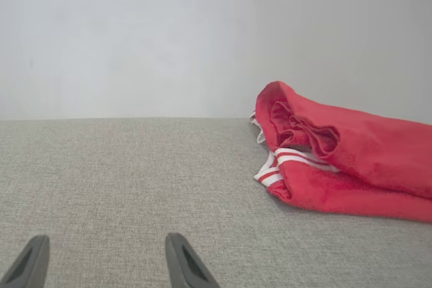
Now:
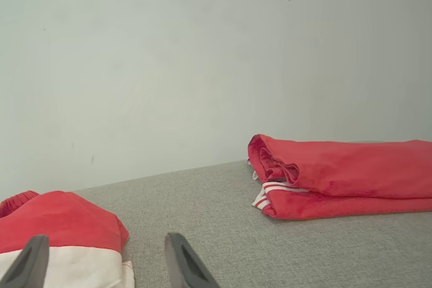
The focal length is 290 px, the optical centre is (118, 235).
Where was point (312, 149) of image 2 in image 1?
[348, 114]
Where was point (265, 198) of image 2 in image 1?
[275, 171]
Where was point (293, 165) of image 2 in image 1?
[329, 129]
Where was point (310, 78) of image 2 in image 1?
[341, 31]
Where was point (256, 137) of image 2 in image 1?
[273, 85]
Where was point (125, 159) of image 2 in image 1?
[98, 92]
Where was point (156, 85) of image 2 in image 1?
out of view
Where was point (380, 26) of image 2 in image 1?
out of view
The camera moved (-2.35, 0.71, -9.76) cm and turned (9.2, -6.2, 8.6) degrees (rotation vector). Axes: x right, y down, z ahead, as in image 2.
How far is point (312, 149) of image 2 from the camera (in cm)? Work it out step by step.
In image 1: (348, 114)
Lens distortion: too large to triangulate
Estimated depth ≈ 30.7 cm
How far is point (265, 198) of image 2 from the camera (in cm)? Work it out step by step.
In image 1: (275, 171)
Lens distortion: small
Corrected for the turn = (275, 171) rotated by (-9.2, 6.2, -8.6) degrees = (304, 190)
Disparity in x = 304 - 265 = 39 px
Pixels from centre = 304 - 118 = 186 px
Depth = (focal length * move right - pixels from centre * move ahead) / disparity = (290 * (-2.35) - 186 * (-9.76)) / 39 = (-681.5 - (-1815.36)) / 39 = 1133.86 / 39 = 29.1 cm
